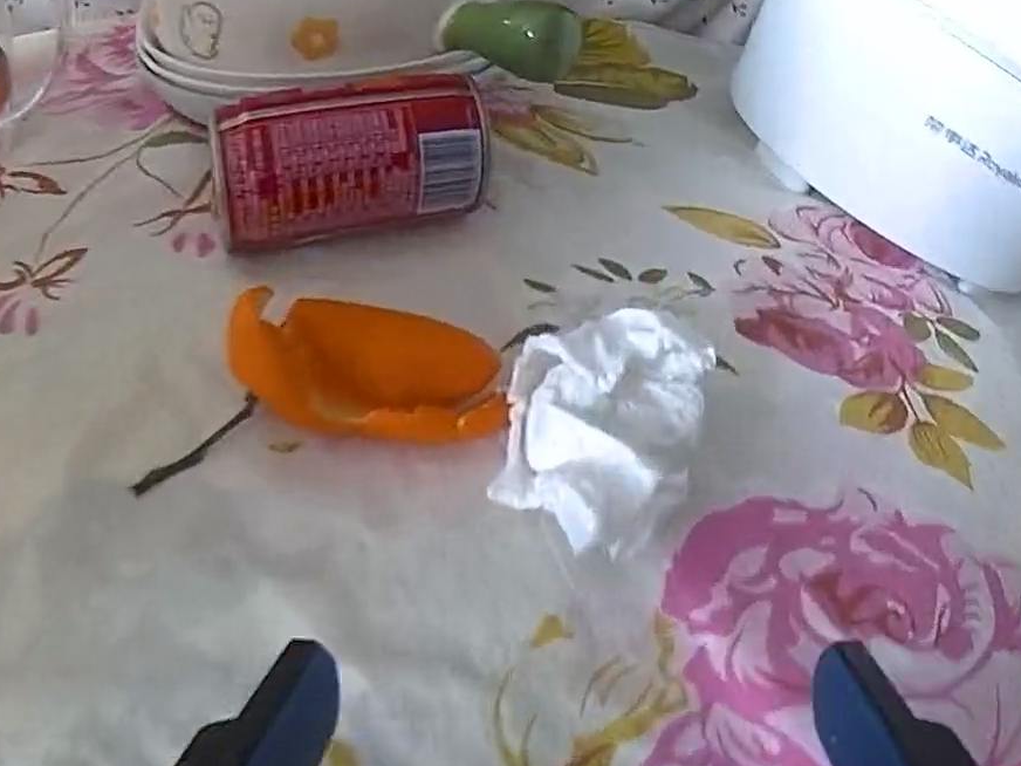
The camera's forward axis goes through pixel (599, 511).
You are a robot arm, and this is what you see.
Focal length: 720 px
Prompt: What is the position of the white tissue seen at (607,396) expressed in the camera frame? Axes: x right, y down, z forward. Answer in millimetres.
Response: (8, -15, 162)

